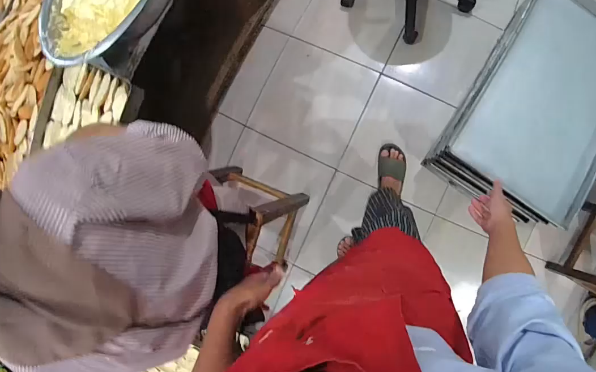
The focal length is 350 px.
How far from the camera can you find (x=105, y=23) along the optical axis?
729 mm

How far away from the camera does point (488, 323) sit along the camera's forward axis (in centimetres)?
29.9

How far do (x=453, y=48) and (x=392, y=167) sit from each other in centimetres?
54.2

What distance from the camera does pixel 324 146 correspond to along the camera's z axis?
1.29m

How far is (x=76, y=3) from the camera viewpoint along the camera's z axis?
2.381 feet

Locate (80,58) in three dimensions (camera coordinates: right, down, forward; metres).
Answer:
(-0.514, -0.258, 0.644)

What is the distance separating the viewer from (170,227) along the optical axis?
0.50 m

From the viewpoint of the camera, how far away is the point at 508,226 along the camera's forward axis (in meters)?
0.51

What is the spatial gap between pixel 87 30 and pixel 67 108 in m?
0.22

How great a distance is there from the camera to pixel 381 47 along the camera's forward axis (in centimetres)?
124.1

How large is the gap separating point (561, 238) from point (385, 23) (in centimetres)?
113.0

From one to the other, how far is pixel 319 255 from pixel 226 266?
69.2 centimetres

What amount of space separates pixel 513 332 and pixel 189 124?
51.97 inches

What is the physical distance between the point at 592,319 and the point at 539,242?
445mm

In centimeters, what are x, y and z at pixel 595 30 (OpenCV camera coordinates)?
(77.6, -40.2, 60.3)

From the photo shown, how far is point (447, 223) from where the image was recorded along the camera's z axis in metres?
1.21

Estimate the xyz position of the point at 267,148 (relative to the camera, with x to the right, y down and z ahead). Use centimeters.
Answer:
(-11.6, -14.1, 134.0)

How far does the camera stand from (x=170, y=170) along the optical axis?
504 millimetres
